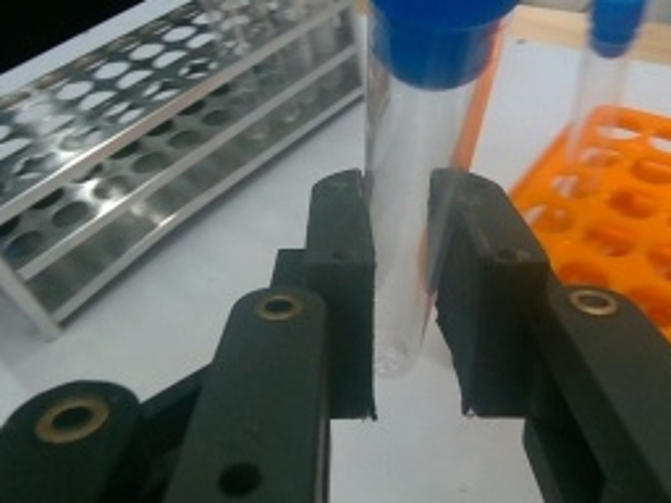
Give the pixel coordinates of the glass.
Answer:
(410, 197)

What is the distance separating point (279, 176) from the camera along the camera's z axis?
0.338 metres

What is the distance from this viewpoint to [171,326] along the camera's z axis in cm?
27.3

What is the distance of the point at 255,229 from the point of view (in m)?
0.310

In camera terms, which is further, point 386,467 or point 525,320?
point 386,467

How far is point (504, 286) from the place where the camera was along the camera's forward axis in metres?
0.077

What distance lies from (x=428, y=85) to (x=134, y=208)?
0.257m

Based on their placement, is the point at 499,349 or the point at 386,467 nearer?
the point at 499,349

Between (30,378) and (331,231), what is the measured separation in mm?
235

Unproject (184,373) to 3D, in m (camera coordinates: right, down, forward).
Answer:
(-0.065, 0.053, 0.253)

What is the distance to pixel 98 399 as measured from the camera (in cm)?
6.2

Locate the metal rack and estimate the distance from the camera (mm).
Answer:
(106, 119), 272 mm

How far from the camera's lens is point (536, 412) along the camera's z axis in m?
0.078

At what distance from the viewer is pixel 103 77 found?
11.99 inches

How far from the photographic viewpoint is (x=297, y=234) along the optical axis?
0.302m

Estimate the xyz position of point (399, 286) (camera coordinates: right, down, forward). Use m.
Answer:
(0.011, 0.006, 0.092)

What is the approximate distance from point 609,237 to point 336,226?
152mm

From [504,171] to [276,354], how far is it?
0.269 meters

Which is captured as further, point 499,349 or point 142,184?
point 142,184
